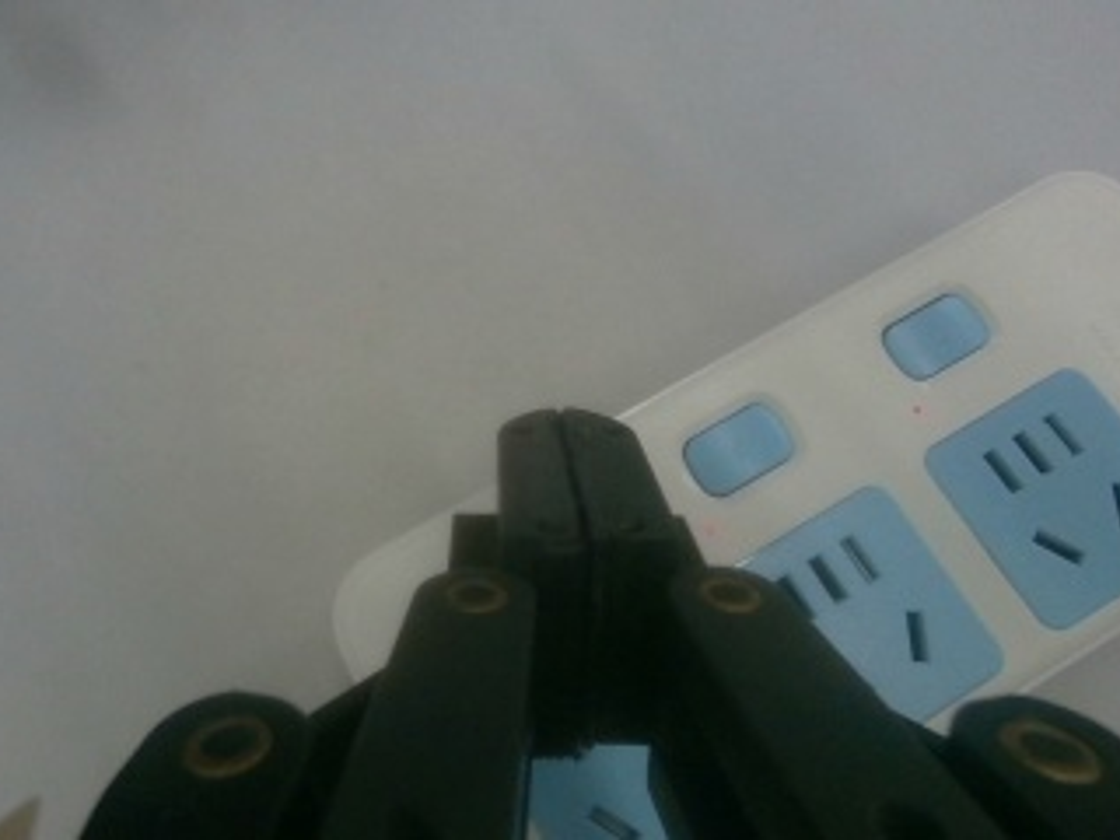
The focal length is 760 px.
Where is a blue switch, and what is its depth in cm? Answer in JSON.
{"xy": [939, 334], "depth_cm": 13.3}
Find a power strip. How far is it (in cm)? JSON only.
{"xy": [950, 460], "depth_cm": 12.7}
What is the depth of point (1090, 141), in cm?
17.5
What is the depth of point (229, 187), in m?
0.178
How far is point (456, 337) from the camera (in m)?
0.166
